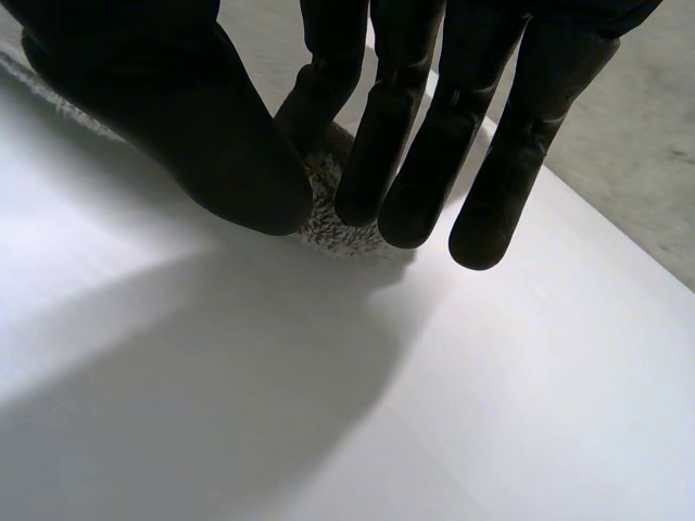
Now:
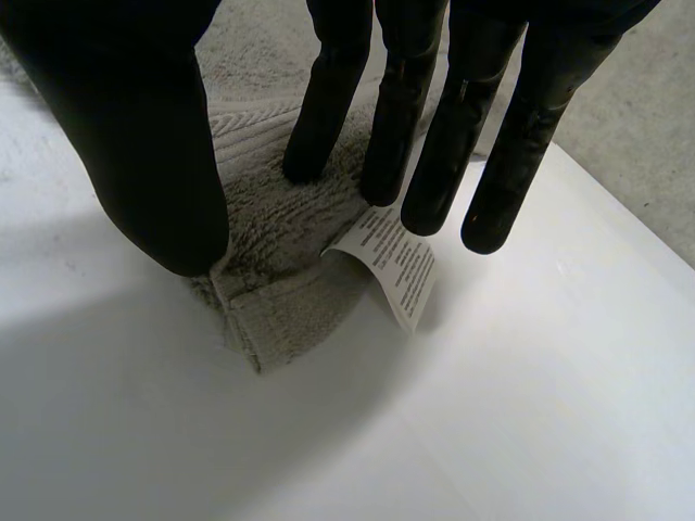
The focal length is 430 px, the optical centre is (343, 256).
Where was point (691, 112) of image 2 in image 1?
[639, 115]
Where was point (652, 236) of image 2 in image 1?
[612, 228]
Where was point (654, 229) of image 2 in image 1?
[613, 221]
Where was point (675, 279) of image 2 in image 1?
[634, 268]
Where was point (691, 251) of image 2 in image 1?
[646, 238]
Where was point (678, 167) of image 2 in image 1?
[631, 164]
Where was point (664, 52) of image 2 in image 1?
[612, 61]
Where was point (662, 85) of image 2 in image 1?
[613, 91]
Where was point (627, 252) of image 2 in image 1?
[592, 249]
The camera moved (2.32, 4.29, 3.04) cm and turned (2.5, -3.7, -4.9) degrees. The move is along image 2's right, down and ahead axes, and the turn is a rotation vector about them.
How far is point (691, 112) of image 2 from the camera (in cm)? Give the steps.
Match in image 1: (639, 115)
Lens distortion: small
With the camera's turn undone = (639, 115) rotated by (-2.5, 3.7, 4.9) degrees = (689, 157)
Parallax in y = 157 - 112 = 45 px
Pixels from centre = 157 - 256 = -99 px
Depth = (focal length × move down - pixels from centre × move ahead) / parallax = (430 × 4.29 - (-99) × 3.04) / 45 = (1844.7 - (-300.96)) / 45 = 2145.66 / 45 = 47.7 cm
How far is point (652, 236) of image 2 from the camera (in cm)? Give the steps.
Match in image 1: (612, 228)
Lens distortion: small
With the camera's turn undone = (612, 228) rotated by (-2.5, 3.7, 4.9) degrees = (653, 271)
Parallax in y = 271 - 236 = 35 px
Pixels from centre = 271 - 256 = 15 px
Depth = (focal length × move down - pixels from centre × move ahead) / parallax = (430 × 4.29 - 15 × 3.04) / 35 = (1844.7 - 45.6) / 35 = 1799.1 / 35 = 51.4 cm
